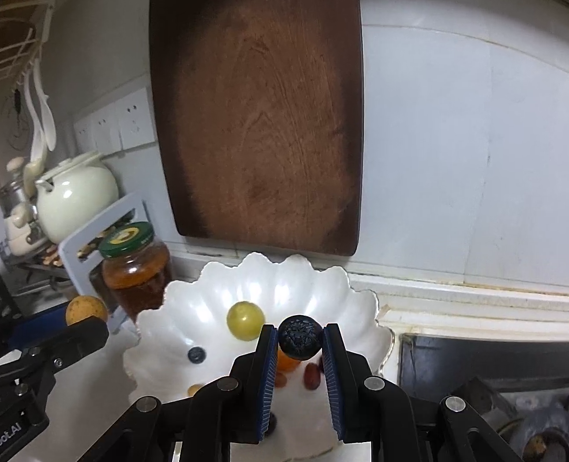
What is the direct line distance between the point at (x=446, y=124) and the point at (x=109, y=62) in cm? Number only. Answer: 50.7
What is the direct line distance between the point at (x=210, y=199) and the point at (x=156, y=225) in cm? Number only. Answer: 17.7
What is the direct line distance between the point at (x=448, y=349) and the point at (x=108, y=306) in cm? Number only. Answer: 47.6
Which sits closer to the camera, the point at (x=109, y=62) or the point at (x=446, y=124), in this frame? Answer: point at (x=446, y=124)
